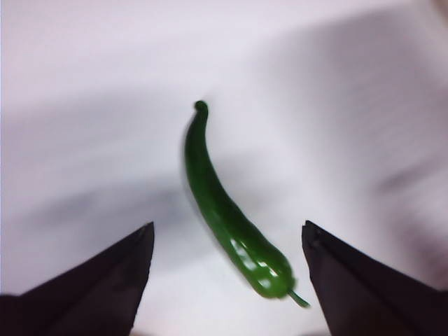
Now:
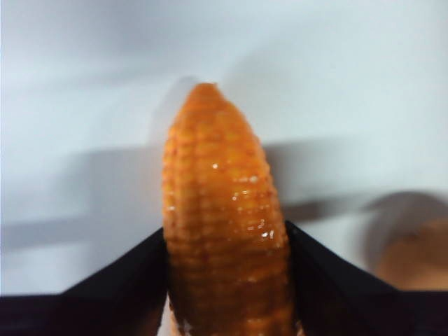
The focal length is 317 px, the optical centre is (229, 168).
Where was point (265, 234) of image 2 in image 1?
out of view
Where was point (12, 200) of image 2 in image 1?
out of view
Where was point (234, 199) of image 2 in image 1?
out of view
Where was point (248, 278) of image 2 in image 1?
out of view
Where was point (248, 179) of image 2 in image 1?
out of view
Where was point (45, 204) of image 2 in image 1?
out of view
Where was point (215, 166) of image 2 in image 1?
out of view
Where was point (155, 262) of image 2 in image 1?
on the gripper
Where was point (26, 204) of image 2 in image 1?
out of view
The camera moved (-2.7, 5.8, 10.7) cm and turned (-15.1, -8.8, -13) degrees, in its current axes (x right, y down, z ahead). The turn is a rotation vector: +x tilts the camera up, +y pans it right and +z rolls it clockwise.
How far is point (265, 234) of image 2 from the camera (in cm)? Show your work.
Match in image 1: out of view, so can't triangulate
Depth by eye ≈ 10.0 cm
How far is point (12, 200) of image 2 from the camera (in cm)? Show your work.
Match in image 1: out of view, so can't triangulate
Depth by eye ≈ 13.6 cm
